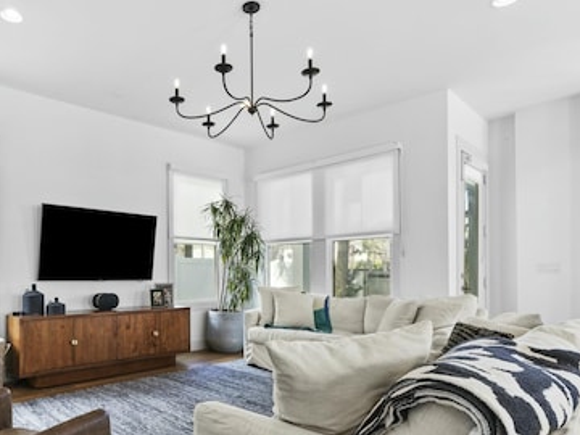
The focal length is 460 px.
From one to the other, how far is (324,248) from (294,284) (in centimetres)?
70

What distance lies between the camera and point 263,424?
50.0 inches

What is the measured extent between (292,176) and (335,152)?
711 millimetres

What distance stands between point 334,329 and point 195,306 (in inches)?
80.2

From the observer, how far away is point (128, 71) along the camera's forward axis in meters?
4.21

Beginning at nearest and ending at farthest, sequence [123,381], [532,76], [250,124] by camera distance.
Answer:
[123,381] → [532,76] → [250,124]

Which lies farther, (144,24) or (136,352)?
(136,352)

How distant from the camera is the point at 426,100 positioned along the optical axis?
5.30 m

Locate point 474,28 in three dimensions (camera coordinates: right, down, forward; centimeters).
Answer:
(136, -142, 395)

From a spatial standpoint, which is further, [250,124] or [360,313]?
[250,124]

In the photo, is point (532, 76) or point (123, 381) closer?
point (123, 381)

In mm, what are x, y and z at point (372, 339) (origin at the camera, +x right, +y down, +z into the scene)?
(239, 367, 1387)

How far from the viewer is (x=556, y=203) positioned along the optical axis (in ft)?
18.6

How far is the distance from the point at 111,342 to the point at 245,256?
219 cm

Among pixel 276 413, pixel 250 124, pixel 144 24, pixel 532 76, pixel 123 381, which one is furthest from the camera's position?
pixel 250 124

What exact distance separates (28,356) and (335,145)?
4.20m

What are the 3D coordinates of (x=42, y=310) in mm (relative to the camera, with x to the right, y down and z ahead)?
(-2408, 899, 4088)

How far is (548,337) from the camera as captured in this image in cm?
172

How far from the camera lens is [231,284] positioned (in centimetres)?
607

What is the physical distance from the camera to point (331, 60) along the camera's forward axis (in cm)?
433

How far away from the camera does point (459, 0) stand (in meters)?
3.55

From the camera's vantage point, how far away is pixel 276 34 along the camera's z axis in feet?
12.4

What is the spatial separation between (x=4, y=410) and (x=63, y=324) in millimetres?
2445
